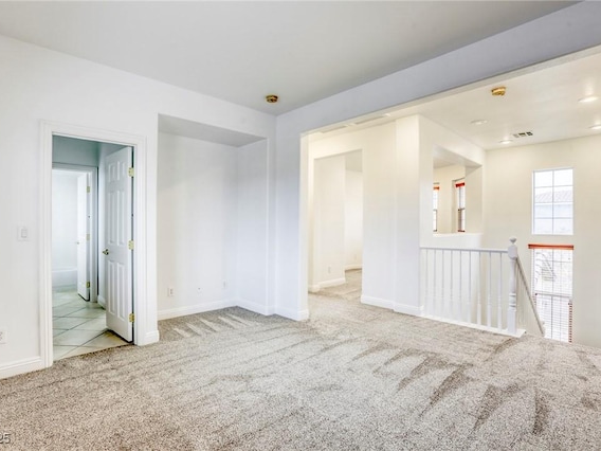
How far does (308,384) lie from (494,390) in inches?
55.4

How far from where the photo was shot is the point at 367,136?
17.8ft

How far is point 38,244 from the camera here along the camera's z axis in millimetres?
2723

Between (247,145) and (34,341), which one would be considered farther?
(247,145)

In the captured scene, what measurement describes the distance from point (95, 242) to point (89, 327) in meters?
1.73

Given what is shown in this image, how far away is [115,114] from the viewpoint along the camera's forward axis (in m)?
3.16

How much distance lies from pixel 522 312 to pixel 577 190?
123 inches

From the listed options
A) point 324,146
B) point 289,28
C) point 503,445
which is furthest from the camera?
point 324,146

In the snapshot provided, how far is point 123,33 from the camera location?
8.39ft

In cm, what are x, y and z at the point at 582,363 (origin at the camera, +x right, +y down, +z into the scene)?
(251, 123, 303)

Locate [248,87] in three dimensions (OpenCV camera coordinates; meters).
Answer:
(-0.58, -1.52, 3.61)

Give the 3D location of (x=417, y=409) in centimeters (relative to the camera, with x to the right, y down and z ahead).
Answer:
(79, 124, 225)

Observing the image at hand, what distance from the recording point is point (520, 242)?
706cm

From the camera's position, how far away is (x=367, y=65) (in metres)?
3.14

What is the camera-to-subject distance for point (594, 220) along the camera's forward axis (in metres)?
6.16

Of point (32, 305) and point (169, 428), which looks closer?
point (169, 428)

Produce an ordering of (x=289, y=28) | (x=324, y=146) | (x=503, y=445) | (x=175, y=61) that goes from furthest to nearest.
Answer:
(x=324, y=146) > (x=175, y=61) > (x=289, y=28) > (x=503, y=445)

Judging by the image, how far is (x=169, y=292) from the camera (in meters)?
4.36

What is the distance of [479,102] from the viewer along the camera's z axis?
4.31 meters

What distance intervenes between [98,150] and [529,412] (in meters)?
5.77

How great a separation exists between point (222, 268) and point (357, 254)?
5750 millimetres

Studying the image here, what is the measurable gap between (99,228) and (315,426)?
4.23 metres

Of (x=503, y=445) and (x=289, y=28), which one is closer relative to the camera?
(x=503, y=445)
